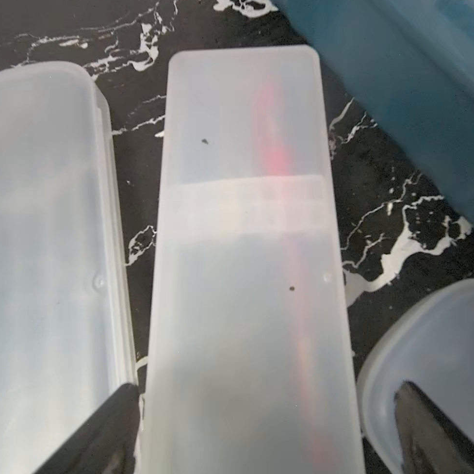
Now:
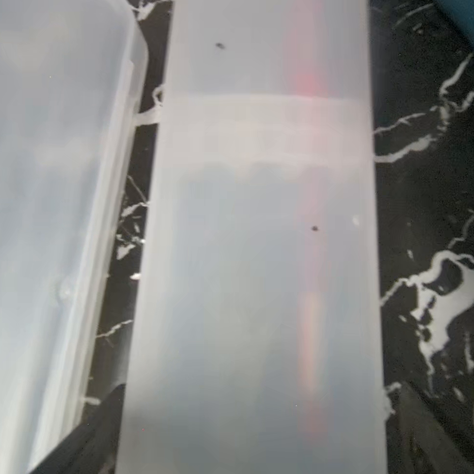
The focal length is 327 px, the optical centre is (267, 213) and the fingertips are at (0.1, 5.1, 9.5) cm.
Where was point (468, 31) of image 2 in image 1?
[347, 85]
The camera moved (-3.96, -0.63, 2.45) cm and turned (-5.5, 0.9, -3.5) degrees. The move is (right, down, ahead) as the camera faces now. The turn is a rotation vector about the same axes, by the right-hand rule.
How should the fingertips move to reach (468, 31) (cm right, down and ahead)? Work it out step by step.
Same point in image 1: (347, 85)
Lens distortion: small
Without the rotation = (347, 85) rotated by (5.5, -0.9, 3.5) degrees = (354, 53)
Shift in x = 354 - 468 = -114 px
Pixels from centre = 354 - 267 = 87 px
Depth = (focal length * move right - pixels from centre * move ahead) / shift = (327 * (-3.96) - 87 * 2.45) / (-114) = (-1294.92 - 213.15) / (-114) = -1508.07 / (-114) = 13.2 cm
Right of the camera ≈ 8.2 cm
Down from the camera ≈ -6.9 cm
From the fingertips = (right, down, depth) - fingertips = (8.2, -6.9, 13.2) - (0.1, 5.1, 9.5) = (8.1, -12.0, 3.7) cm
Is that point where the fingertips would close? no
